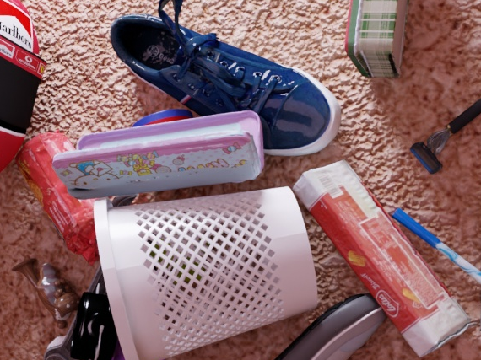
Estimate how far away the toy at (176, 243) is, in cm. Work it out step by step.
Opposite edges: (171, 214), (190, 282)
Physical span ≈ 8.5 cm
Span in the image = √((190 - 171)² + (282 - 214)²) = 71 px
Focal length ≈ 770 px
Depth = focal length · physical span / span in the image = 770 · 8.5 / 71 = 92.2 cm
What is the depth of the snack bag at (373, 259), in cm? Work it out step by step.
Opposite edges: (311, 169), (447, 342)
Physical span ≈ 22.9 cm
Span in the image = √((447 - 311)² + (342 - 169)²) = 220 px
Depth = focal length · physical span / span in the image = 770 · 22.9 / 220 = 80.2 cm
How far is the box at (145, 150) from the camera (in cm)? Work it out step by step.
Opposite edges: (52, 167), (263, 143)
Physical span ≈ 22.3 cm
Span in the image = √((263 - 52)² + (167 - 143)²) = 212 px
Depth = focal length · physical span / span in the image = 770 · 22.3 / 212 = 81.0 cm
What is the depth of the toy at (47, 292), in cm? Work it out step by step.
Opposite edges: (24, 259), (73, 314)
Physical span ≈ 9.4 cm
Span in the image = √((73 - 24)² + (314 - 259)²) = 74 px
Depth = focal length · physical span / span in the image = 770 · 9.4 / 74 = 97.8 cm
